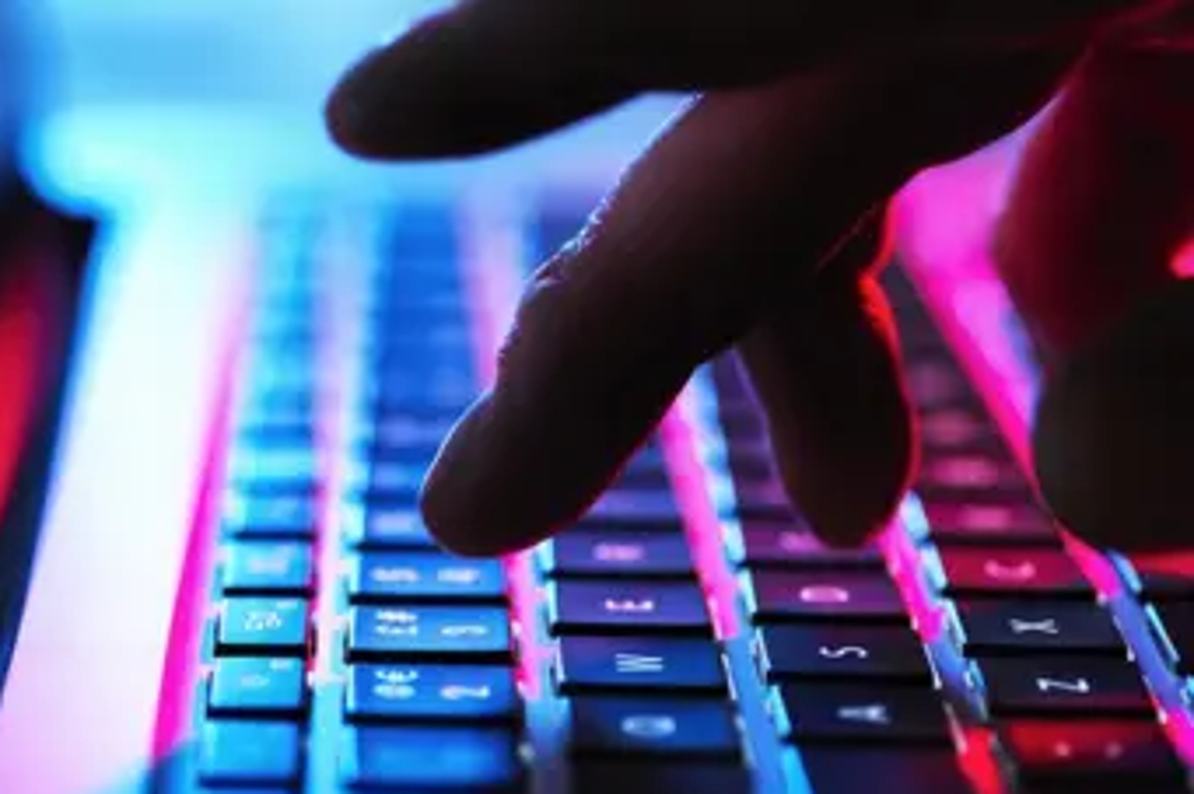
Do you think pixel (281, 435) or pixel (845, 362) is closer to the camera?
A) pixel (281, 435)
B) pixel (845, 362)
B)

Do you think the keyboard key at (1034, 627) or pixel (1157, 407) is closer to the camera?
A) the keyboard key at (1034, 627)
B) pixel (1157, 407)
B)

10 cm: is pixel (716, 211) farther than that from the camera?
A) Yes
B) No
A)

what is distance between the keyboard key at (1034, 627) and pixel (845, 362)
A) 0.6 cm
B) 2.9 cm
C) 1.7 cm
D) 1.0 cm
B)

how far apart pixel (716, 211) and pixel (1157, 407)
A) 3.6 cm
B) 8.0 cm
A)

